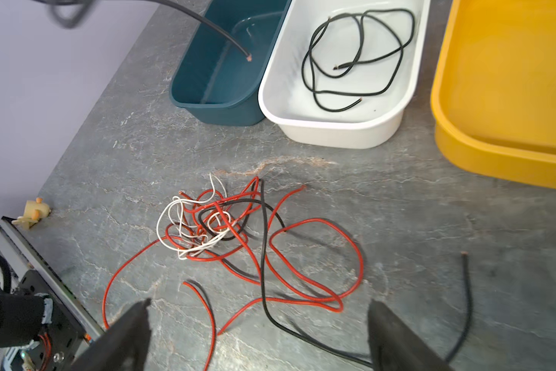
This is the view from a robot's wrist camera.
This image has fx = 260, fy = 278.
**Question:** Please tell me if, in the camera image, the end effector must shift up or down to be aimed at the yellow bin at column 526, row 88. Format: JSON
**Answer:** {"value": "up"}

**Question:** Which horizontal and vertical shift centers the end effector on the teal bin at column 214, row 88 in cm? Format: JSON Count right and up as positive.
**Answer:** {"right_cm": -7.0, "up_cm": 0.5}

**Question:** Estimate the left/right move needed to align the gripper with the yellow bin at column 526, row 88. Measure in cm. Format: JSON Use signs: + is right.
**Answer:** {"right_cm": 26.5}

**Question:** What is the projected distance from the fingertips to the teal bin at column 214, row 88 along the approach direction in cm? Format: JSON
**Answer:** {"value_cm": 39.6}

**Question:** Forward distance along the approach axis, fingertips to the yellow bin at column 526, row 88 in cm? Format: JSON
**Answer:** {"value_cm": 19.1}

